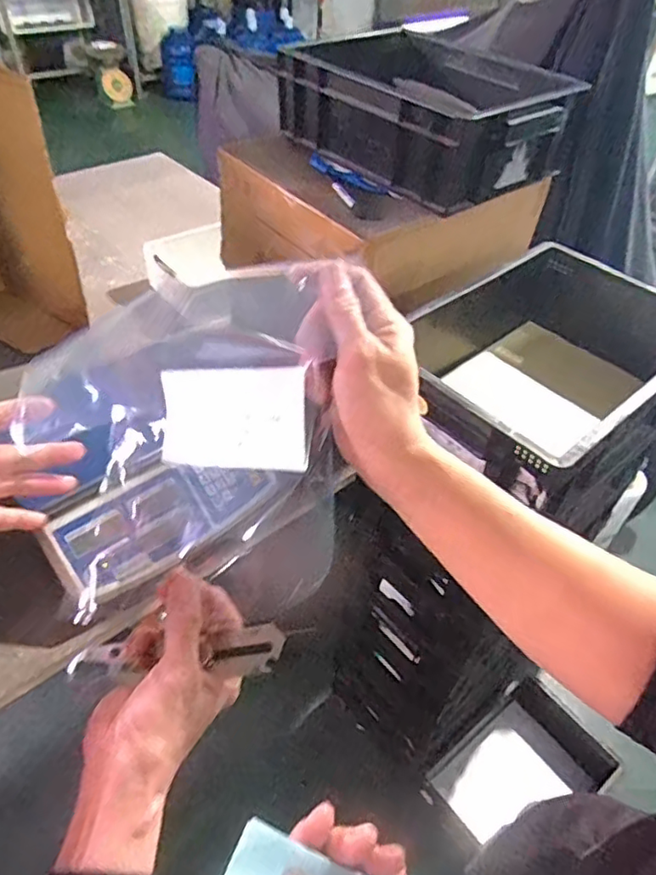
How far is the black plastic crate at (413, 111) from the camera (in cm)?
79.6
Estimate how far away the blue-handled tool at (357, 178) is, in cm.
79.2
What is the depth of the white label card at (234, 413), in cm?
35.8
